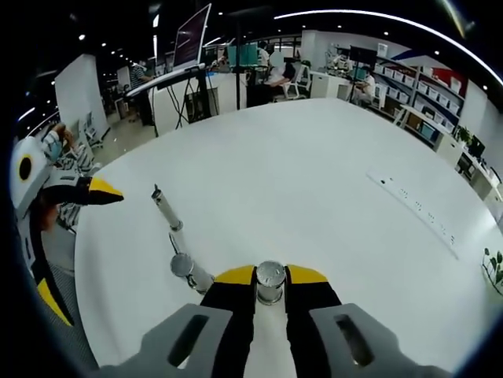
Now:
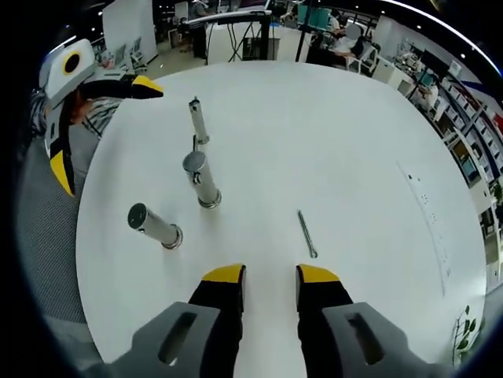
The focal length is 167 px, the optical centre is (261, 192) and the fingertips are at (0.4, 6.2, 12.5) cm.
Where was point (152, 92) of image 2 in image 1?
[111, 196]
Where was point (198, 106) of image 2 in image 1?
[161, 196]
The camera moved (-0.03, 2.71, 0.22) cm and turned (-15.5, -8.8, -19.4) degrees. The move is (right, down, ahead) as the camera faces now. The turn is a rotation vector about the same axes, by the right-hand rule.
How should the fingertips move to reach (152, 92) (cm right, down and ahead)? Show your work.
Match in image 1: (111, 196)
Lens distortion: too large to triangulate
Depth by eye ≈ 13.7 cm
Right of the camera ≈ -12.7 cm
Down from the camera ≈ -11.7 cm
Offset = (right, down, depth) - fingertips = (-12.7, -11.7, 13.7) - (0.4, 6.2, 12.5) = (-13.1, -17.9, 1.2) cm
Between the fingers? no
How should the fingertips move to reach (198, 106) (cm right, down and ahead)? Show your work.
Match in image 1: (161, 196)
Lens distortion: too large to triangulate
Depth by eye ≈ 15.9 cm
Right of the camera ≈ -7.1 cm
Down from the camera ≈ -9.6 cm
Offset = (right, down, depth) - fingertips = (-7.1, -9.6, 15.9) - (0.4, 6.2, 12.5) = (-7.5, -15.8, 3.4) cm
Between the fingers? no
